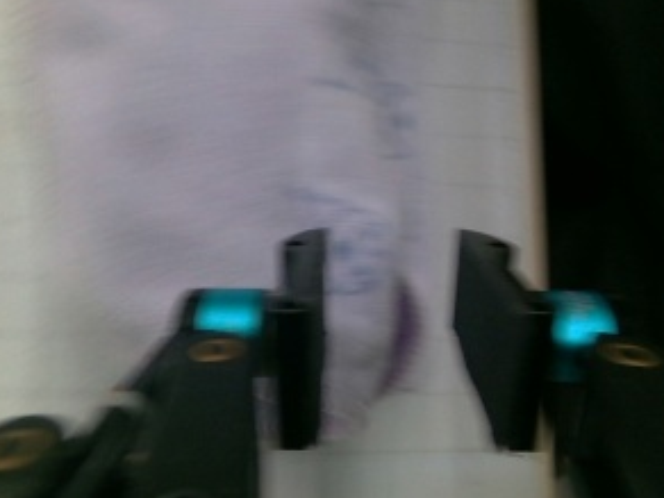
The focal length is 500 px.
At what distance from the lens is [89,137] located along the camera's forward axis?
0.579 feet

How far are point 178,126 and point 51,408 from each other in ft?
0.35

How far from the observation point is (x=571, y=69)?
0.34m

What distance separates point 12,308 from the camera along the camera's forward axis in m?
0.17

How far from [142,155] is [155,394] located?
0.13 meters

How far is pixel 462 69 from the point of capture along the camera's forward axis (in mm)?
197

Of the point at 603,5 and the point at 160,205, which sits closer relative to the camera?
the point at 160,205

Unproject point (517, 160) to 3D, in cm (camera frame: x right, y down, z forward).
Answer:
(7.4, -3.5, 19.4)

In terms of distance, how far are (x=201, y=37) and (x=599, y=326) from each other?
16.4 cm

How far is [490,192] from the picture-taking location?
0.19 m

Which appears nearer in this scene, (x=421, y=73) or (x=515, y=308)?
(x=515, y=308)

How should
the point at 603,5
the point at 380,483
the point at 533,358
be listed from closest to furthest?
the point at 533,358
the point at 380,483
the point at 603,5

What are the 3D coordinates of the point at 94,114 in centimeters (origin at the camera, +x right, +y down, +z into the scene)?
(-8.4, -4.8, 17.7)

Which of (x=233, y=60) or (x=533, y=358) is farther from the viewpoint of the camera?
(x=233, y=60)

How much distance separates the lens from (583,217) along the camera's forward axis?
13.35 inches

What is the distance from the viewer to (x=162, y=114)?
0.18 metres

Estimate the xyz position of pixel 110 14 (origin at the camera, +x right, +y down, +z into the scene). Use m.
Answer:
(-0.081, -0.085, 0.181)

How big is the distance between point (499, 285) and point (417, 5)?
15.5 centimetres

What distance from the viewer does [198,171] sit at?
0.584 ft

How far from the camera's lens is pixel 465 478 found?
0.576ft

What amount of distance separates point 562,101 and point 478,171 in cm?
20.0

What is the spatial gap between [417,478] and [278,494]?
0.05 meters

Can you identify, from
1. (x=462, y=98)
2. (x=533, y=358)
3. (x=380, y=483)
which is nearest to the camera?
(x=533, y=358)
